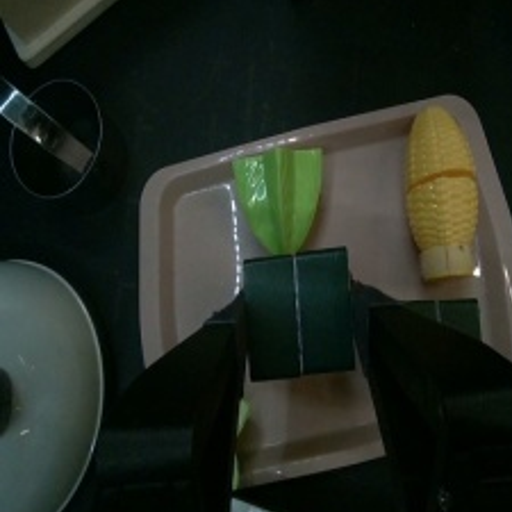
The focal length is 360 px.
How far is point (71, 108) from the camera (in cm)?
24.3
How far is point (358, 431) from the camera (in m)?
0.215
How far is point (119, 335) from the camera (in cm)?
23.4
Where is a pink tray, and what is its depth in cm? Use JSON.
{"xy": [183, 205], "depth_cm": 24.6}
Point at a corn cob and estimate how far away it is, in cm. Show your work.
Position in the image: (444, 183)
Opposite edges: (406, 193), (476, 193)
Size in the image = 476 - 406 = 70 px
Real size ≈ 4.1 cm
Depth = focal length · real size / size in the image = 360 · 4.1 / 70 = 21.1 cm
